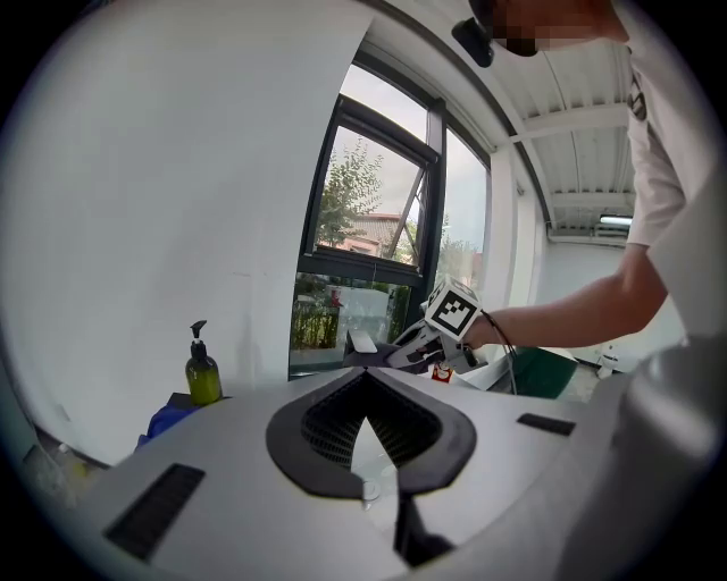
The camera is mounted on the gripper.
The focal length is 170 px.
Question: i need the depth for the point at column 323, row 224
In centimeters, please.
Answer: About 75.4 centimeters.

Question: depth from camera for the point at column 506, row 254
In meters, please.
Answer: About 1.237 meters.

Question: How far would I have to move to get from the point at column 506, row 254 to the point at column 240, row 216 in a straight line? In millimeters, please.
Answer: About 1779 millimeters.

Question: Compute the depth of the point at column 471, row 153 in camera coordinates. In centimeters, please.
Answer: About 135.3 centimeters.

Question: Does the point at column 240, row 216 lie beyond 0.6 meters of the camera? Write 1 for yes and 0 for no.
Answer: 0

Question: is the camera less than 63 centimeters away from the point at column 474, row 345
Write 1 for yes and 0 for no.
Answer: 1

